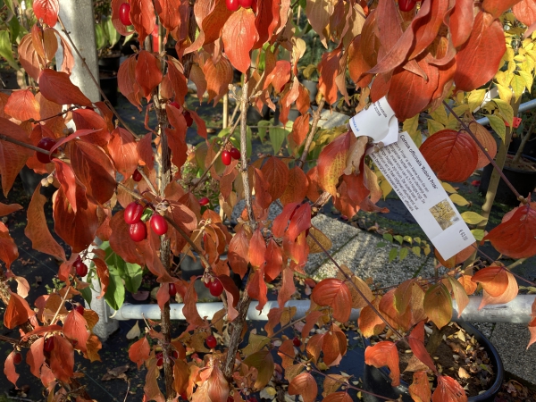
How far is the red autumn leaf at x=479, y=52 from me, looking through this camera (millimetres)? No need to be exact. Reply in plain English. Somewhere near 521 mm.
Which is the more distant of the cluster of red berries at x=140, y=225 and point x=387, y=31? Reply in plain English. It's the cluster of red berries at x=140, y=225.
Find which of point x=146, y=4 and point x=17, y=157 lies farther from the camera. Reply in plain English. The farther one is point x=146, y=4.
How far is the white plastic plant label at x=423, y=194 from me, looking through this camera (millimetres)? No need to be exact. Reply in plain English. Depth: 617 mm.
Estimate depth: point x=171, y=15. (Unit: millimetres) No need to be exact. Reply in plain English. Maybe 735 mm.
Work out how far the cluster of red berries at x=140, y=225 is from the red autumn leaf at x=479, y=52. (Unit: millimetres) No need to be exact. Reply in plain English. 337 mm
